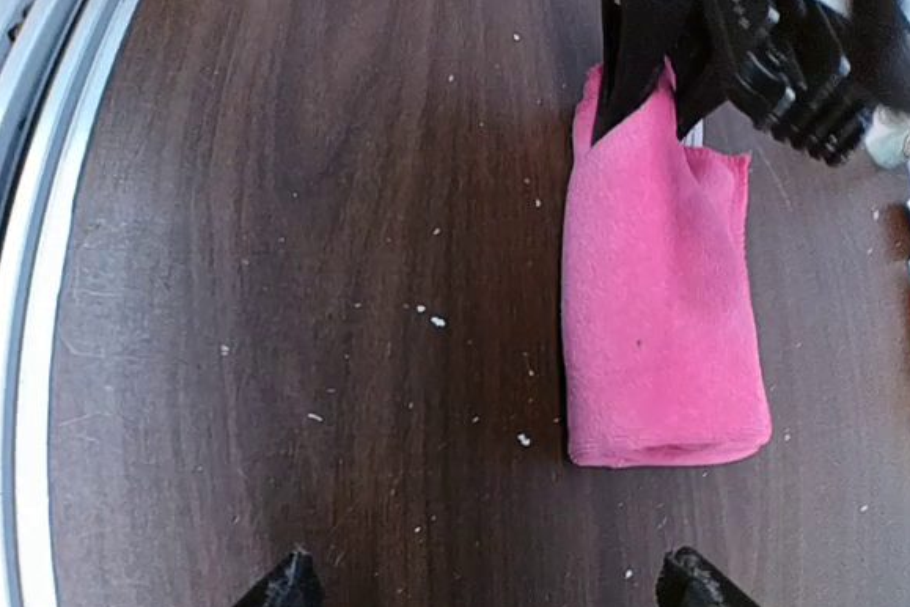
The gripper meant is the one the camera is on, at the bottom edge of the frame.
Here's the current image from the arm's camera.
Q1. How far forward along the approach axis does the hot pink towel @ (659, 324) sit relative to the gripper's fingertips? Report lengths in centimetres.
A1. 7.1

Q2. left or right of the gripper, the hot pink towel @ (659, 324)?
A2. right

